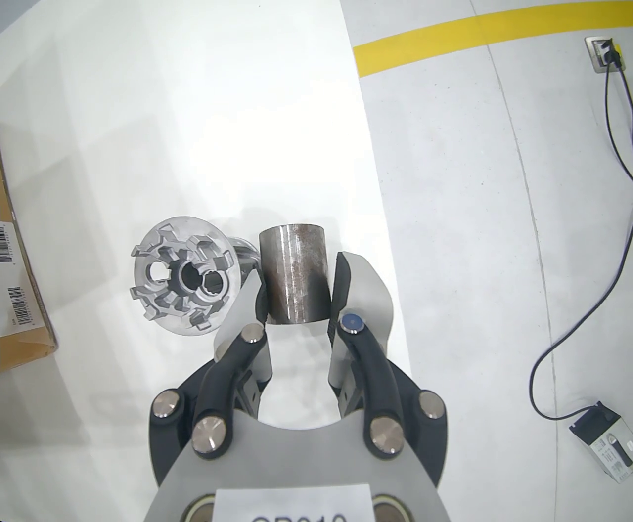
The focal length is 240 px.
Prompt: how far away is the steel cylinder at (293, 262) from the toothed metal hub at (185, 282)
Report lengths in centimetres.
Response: About 5.5 centimeters

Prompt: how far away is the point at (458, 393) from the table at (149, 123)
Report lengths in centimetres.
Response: About 87.7 centimeters

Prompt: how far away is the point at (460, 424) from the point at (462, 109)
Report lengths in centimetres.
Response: About 89.6 centimeters

